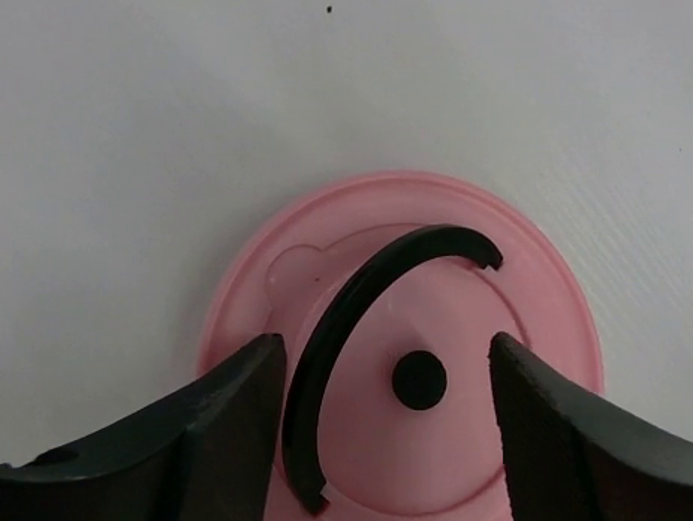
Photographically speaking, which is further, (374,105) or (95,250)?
(374,105)

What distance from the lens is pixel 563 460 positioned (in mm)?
87

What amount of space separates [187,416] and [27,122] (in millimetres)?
114

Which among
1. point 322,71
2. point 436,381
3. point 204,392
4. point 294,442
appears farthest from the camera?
point 322,71

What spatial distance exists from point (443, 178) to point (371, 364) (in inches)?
2.30

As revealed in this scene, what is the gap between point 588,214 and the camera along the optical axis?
0.662 feet

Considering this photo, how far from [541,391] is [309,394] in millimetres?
55

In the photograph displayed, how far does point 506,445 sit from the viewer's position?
0.427ft

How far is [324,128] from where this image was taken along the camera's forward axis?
185 mm

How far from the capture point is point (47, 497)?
5.0 cm

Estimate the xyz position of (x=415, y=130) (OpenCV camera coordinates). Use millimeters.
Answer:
(23, -42, 192)

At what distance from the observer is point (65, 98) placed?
0.554 ft

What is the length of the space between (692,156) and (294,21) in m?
0.156

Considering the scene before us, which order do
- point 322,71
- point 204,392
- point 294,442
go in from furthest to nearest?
point 322,71, point 294,442, point 204,392

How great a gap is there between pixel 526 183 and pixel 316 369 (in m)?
0.106

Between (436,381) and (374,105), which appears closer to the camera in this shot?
(436,381)

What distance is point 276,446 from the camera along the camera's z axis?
0.142 metres

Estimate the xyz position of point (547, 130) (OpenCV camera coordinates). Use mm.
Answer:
(71, -46, 204)

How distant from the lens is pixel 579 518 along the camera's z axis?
7.9 cm

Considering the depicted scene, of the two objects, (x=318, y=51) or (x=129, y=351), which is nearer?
(x=129, y=351)

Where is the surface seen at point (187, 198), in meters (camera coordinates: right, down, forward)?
(-0.045, -0.018, 0.172)

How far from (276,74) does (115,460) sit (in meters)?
0.139

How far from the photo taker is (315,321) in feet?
0.514
